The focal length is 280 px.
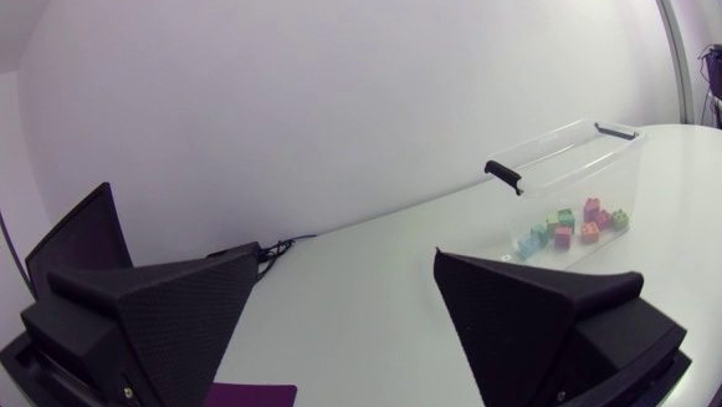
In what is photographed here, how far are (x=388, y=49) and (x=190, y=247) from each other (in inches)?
39.64

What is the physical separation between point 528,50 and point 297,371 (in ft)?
3.215

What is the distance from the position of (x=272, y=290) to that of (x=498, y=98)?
2.680ft

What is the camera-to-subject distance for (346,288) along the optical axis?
0.582 metres

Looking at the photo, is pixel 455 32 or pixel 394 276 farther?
pixel 455 32

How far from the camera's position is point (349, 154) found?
31.59 inches

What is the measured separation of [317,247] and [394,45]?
617 millimetres

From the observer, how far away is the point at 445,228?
2.146 feet

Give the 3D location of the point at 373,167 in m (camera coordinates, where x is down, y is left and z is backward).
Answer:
(-0.104, -0.036, -0.813)

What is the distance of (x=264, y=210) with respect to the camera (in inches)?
34.89

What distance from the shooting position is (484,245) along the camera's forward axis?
53.1cm

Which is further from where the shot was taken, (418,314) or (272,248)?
(272,248)

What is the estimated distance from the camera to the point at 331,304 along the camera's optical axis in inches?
21.52

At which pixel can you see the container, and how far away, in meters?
(569, 157), 0.444 meters

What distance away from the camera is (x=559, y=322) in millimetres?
44

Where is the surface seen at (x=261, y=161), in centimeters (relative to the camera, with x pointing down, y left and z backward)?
(-12.9, 30.6, -82.4)

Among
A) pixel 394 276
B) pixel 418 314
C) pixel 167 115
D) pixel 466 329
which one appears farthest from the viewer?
pixel 167 115

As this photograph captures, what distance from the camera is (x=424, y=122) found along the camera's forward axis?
0.755 metres
